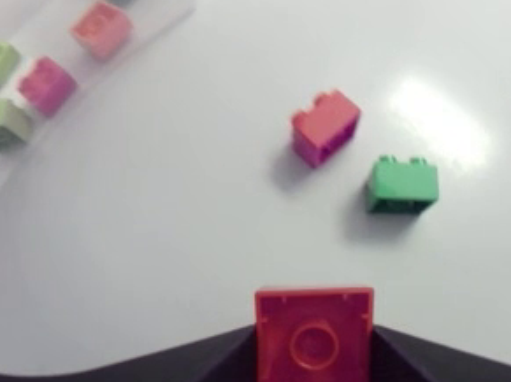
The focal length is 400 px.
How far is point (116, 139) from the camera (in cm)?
21.9
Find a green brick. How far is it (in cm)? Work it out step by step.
Pixel: (403, 191)
Edges: (367, 184), (438, 184)
Size in pixels = 438 - 367 = 71 px
True size ~ 3.5 cm
Distance from the camera = focal length * true size / size in pixels = 400 * 3.5 / 71 = 19.7 cm
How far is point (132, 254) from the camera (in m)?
0.205
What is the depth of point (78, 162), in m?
0.216
